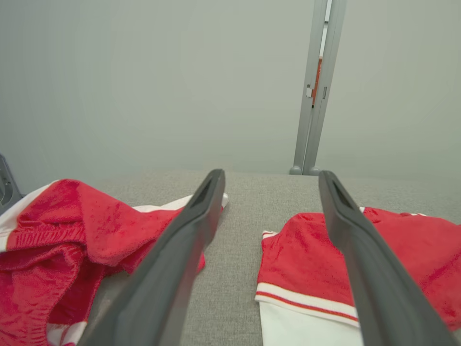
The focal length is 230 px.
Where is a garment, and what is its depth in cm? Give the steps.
Pixel: (70, 237)
Edges: (9, 209), (100, 281)
Size in pixels = sqrt((100 - 9)^2 + (281 - 209)^2) = 116 px
Physical size: about 9.9 cm
Depth = focal length * physical size / size in pixels = 230 * 9.9 / 116 = 19.6 cm
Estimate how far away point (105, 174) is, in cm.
78.0
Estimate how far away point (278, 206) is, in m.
0.356
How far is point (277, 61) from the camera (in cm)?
63.3
